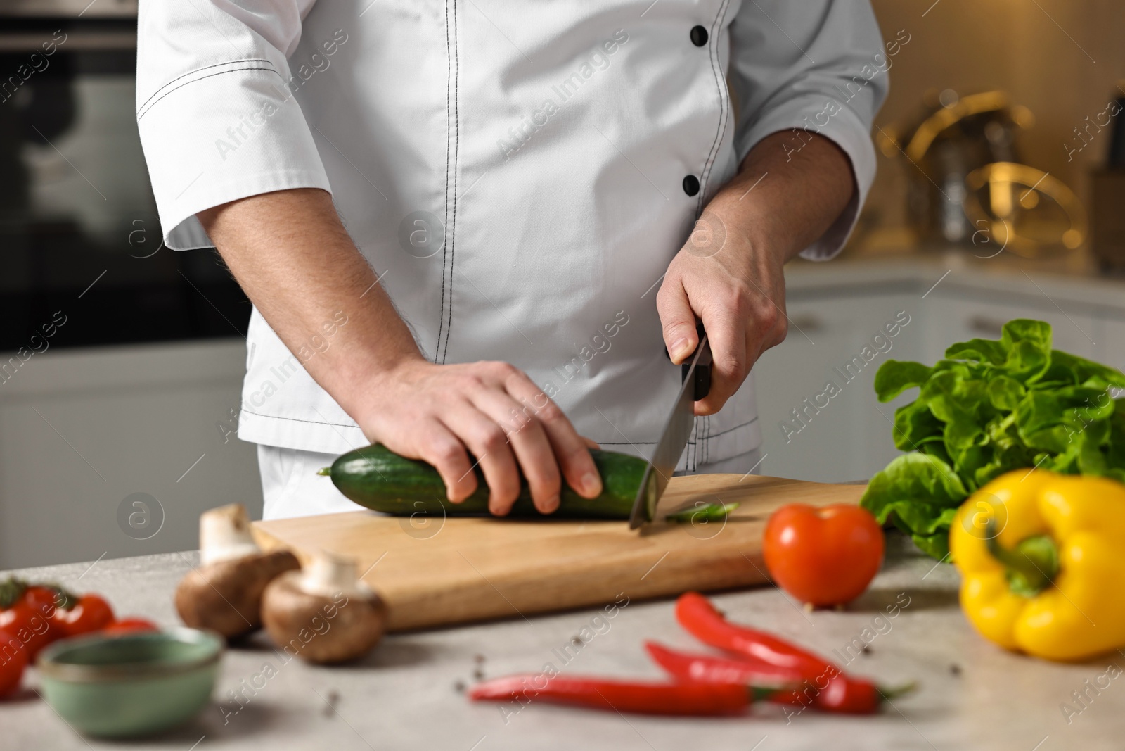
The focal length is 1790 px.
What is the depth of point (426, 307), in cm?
128.3
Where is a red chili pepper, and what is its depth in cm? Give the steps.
Location: (622, 694)
Opposite edges: (472, 689), (773, 692)
Size in pixels = √((773 - 472)² + (692 - 689)²) = 301 px
Real size ≈ 15.0 cm
Depth = focal length · real size / size in pixels = 1790 · 15.0 / 301 = 89.2 cm
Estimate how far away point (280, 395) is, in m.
1.298
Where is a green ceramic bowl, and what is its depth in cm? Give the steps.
Location: (131, 680)
Opposite edges: (43, 689), (216, 669)
Size in pixels = √((216 - 43)² + (689 - 669)²) = 174 px
Real size ≈ 8.3 cm
Depth = focal length · real size / size in pixels = 1790 · 8.3 / 174 = 85.4 cm
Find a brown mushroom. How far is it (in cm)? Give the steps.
Location: (228, 574)
Opposite edges: (215, 630), (245, 507)
Size in pixels = √((245 - 215)² + (630 - 507)²) = 127 px
Real size ≈ 6.9 cm
Depth = focal length · real size / size in pixels = 1790 · 6.9 / 127 = 97.3 cm
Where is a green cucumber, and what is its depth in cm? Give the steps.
Location: (427, 486)
Opposite edges: (320, 473), (635, 493)
Size in pixels = √((635 - 320)² + (493 - 473)²) = 316 px
Real size ≈ 19.5 cm
Depth = focal length · real size / size in pixels = 1790 · 19.5 / 316 = 110.5 cm
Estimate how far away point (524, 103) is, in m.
1.257
